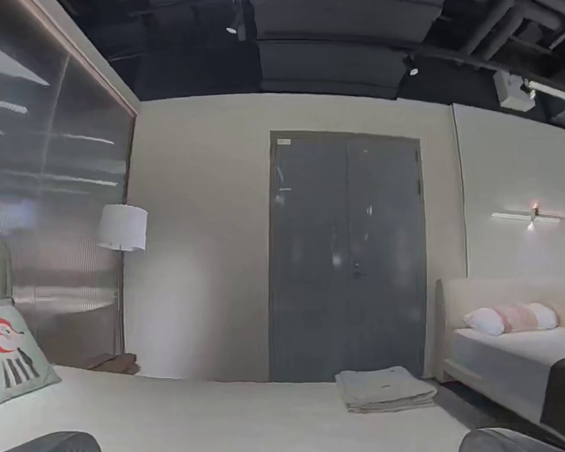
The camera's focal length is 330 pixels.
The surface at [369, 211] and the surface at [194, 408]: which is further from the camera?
the surface at [369, 211]
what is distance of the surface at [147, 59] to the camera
3.31 m
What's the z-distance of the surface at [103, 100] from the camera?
2.53 m
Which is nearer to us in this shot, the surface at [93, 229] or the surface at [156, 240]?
the surface at [93, 229]
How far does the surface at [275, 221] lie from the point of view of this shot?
2.95 m
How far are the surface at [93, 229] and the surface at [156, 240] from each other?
0.64 m
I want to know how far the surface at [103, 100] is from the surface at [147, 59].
1.11 m
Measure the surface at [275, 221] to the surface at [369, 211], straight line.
0.85 m
